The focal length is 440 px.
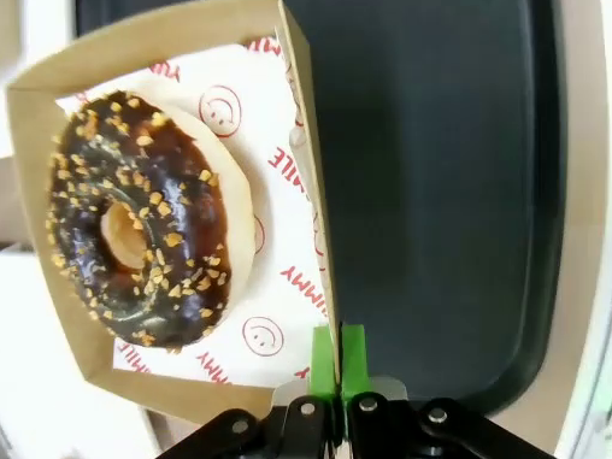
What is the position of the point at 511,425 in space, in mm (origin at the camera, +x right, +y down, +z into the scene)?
(130, 125, 237)

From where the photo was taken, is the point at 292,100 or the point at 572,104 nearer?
the point at 292,100

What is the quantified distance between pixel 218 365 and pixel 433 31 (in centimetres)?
18.2

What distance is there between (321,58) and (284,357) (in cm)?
14.6

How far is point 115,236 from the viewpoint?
141mm

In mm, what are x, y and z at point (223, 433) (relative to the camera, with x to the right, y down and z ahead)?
(-19, 47, 92)

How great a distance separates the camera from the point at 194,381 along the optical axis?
176 millimetres

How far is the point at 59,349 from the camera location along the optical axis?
32.5cm

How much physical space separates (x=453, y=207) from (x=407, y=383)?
0.111 metres

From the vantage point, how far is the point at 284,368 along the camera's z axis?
16.1 cm

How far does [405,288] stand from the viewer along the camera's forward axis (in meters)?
0.233

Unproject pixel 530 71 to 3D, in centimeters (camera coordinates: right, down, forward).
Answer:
(11.0, -7.7, 18.4)

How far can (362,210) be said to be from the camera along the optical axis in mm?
228

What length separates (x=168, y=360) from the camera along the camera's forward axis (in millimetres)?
178

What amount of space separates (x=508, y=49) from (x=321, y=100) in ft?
0.326

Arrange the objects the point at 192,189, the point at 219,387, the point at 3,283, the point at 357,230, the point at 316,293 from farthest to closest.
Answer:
the point at 3,283 > the point at 357,230 > the point at 219,387 > the point at 316,293 > the point at 192,189

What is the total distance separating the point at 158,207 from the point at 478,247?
0.540ft

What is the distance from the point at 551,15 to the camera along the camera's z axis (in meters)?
0.167

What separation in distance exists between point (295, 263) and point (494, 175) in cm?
11.9

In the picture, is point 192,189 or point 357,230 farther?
point 357,230

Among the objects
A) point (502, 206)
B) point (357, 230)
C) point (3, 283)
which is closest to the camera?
point (502, 206)

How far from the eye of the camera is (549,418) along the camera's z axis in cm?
22.8
